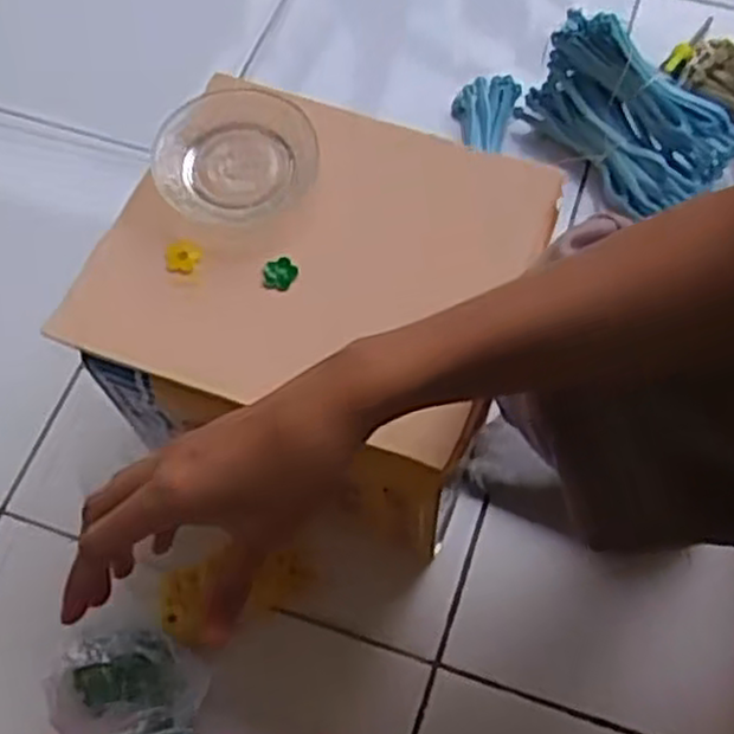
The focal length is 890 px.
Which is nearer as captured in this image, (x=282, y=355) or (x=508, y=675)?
(x=282, y=355)

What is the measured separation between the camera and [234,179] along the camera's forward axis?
2.017ft

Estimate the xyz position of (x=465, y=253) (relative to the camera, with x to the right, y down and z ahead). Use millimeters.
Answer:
(69, -79, 613)

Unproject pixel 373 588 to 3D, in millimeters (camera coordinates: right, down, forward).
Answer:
(5, 182, 734)

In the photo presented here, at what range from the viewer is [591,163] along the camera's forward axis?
2.868 ft

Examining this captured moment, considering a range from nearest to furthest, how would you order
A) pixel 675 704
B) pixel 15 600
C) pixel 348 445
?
1. pixel 348 445
2. pixel 675 704
3. pixel 15 600

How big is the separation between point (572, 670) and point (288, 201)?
0.426m

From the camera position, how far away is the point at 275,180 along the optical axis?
61.2 centimetres

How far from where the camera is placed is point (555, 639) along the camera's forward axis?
2.331 feet

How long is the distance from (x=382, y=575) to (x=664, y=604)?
0.742 feet

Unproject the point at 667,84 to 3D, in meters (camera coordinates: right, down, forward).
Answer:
(0.290, -0.273, 0.841)

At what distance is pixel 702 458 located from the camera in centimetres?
40.7

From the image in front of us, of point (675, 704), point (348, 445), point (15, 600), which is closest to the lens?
point (348, 445)

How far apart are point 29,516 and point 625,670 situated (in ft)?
1.689

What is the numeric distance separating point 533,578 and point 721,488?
0.321m

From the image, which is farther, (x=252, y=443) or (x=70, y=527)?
(x=70, y=527)

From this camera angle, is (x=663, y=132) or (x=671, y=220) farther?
(x=663, y=132)

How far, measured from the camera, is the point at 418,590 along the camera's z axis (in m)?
0.736

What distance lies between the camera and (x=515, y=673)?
709 mm

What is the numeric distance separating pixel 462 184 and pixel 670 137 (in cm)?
33.0

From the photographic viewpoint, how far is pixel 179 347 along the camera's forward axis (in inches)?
22.63

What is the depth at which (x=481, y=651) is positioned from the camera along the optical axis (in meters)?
0.715

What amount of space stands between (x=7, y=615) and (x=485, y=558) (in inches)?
15.82
